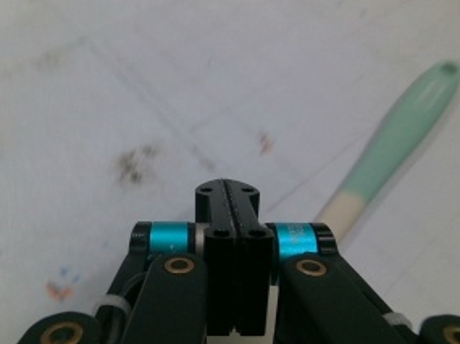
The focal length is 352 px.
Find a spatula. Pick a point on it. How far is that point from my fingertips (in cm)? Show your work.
Where the fingertips would meet: pixel (220, 216), depth ≈ 11.4 cm
Spatula: pixel (399, 133), depth ≈ 15.8 cm
Forward = object depth − fingertip depth = 15.8 − 11.4 = 4.4 cm
Right of the fingertips ≈ 8.5 cm
Down from the fingertips ≈ -3.5 cm
Total distance = √(forward² + right² + down²) = √(4.4² + 8.5² + (-3.5)²) = 10.2 cm
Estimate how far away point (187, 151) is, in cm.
14.5
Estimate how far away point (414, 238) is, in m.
0.13
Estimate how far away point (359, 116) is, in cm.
16.2
